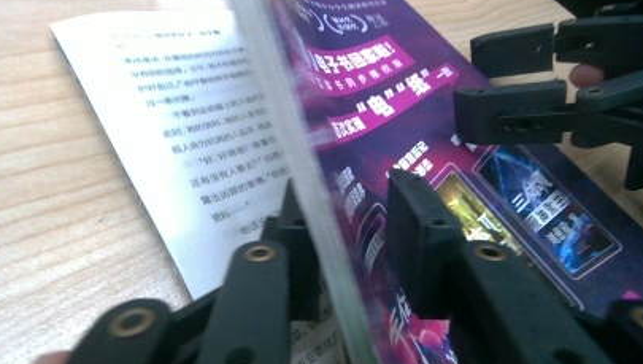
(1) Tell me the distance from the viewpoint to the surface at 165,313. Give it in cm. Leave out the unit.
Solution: 5.7
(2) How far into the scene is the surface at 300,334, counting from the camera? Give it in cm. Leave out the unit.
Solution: 10.3
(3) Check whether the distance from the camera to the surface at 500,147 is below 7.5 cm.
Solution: No.
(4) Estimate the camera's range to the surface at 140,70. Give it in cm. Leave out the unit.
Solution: 12.9
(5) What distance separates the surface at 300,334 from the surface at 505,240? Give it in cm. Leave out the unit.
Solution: 9.0
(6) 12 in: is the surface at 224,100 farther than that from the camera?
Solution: No.
